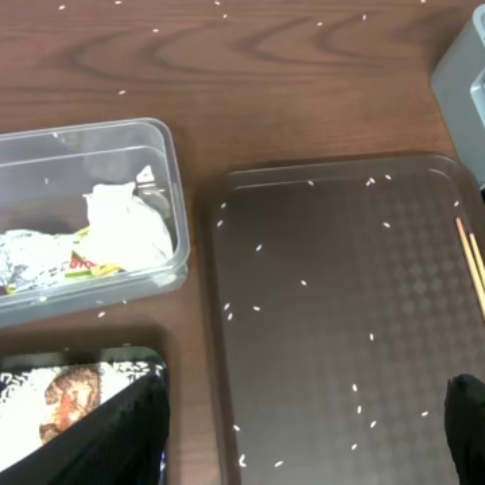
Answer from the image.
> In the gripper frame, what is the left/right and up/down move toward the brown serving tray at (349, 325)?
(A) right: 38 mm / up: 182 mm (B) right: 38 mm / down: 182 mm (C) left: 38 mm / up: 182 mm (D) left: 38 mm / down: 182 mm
B
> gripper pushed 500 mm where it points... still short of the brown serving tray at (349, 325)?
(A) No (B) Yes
A
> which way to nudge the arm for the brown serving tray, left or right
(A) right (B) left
A
